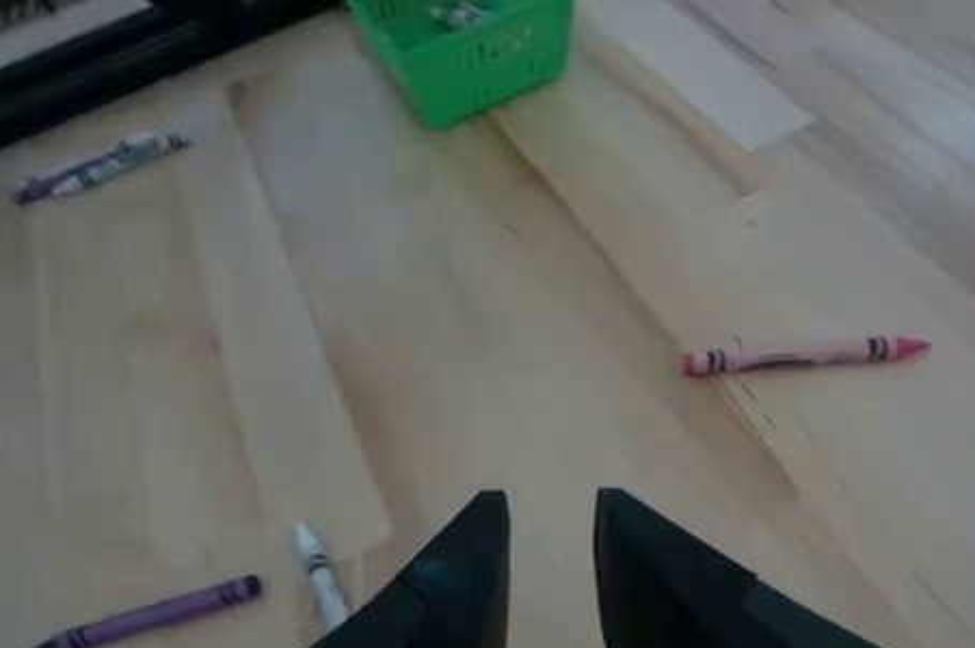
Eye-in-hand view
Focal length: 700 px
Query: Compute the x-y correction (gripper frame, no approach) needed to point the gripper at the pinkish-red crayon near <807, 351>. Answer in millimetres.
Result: Right: 115 mm, down: 26 mm
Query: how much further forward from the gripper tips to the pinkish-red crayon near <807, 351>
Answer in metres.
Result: 0.169 m
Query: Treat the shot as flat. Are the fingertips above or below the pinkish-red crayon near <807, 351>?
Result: Below
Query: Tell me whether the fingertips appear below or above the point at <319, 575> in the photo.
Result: Above
